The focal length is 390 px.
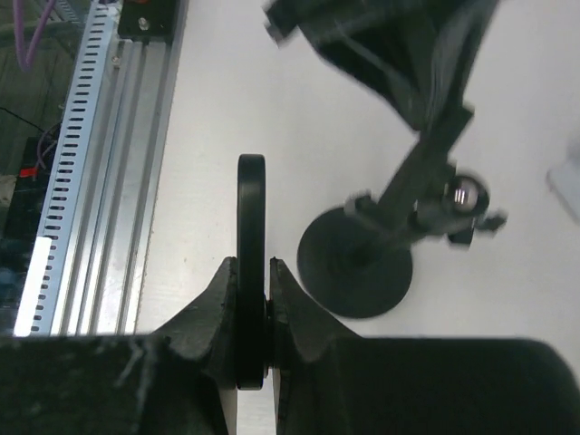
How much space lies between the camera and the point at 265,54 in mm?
457

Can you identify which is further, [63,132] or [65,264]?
[63,132]

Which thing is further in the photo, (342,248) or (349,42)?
(342,248)

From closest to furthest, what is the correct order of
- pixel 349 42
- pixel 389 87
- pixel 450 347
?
pixel 450 347 < pixel 349 42 < pixel 389 87

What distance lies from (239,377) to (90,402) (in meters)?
0.08

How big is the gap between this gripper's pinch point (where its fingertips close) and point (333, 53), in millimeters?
101

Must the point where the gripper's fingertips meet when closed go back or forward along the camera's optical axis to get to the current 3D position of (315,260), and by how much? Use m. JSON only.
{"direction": "forward", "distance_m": 0.238}

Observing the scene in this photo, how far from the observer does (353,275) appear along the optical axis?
0.38m

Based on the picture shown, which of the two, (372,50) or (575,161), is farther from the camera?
(575,161)

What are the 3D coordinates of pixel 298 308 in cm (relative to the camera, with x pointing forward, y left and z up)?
(9.6, -0.2, -2.2)

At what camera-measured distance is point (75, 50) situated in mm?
477

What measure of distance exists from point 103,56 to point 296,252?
13.14 inches

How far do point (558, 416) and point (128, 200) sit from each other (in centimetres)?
43.4

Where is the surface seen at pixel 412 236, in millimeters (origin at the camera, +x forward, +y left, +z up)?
(221, -67, -10)

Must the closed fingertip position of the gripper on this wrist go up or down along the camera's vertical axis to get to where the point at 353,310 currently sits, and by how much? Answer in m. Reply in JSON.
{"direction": "down", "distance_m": 0.069}

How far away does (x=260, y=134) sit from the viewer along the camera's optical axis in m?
0.43

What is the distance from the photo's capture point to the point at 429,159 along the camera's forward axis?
19.4 cm

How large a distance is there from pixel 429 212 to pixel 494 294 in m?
0.24

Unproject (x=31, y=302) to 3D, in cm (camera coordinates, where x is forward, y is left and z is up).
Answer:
(38.7, 27.1, -8.9)

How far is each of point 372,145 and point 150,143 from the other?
24.6cm

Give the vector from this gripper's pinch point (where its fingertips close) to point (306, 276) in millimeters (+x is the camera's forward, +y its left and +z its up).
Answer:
(235, -28, -39)

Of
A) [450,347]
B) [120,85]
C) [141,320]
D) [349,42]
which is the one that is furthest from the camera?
[120,85]

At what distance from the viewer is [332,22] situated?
150 millimetres

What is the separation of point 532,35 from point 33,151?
85.2cm

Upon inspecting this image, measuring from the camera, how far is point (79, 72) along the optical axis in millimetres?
457

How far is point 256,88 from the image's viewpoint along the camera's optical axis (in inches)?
17.54

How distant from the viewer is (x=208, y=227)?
405 millimetres
